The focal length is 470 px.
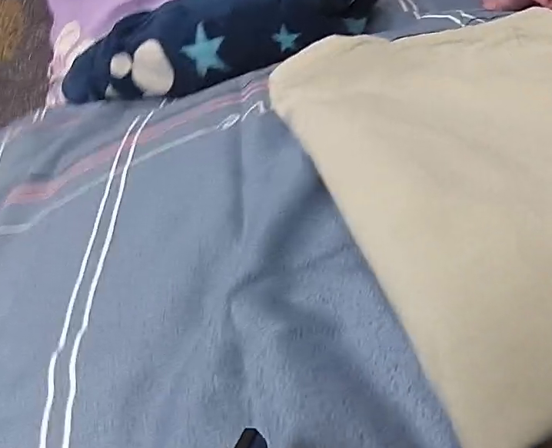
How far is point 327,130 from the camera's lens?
220mm

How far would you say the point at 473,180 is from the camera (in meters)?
0.156

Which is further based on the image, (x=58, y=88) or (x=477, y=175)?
(x=58, y=88)

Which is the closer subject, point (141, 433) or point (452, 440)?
point (452, 440)

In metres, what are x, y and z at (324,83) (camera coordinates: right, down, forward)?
(0.025, -0.083, 0.271)

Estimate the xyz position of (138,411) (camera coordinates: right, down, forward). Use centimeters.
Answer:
(-5.4, 6.6, 16.3)

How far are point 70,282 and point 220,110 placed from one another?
0.179m

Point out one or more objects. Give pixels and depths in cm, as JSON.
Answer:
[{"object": "beige garment", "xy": [543, 187], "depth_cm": 14.4}, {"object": "blue striped bed cover", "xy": [143, 340], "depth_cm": 19.3}]

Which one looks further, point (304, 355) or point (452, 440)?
point (304, 355)

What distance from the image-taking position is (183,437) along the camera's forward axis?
0.147m

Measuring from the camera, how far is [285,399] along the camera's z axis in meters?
0.143

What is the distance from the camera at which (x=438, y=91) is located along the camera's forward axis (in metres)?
0.242

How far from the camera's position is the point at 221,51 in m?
0.465

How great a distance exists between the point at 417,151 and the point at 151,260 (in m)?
0.139

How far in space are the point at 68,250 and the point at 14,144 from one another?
1.518 feet

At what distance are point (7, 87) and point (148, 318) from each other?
1.040 meters

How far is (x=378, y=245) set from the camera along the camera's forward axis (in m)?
0.156

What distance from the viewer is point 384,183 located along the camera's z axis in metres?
0.171
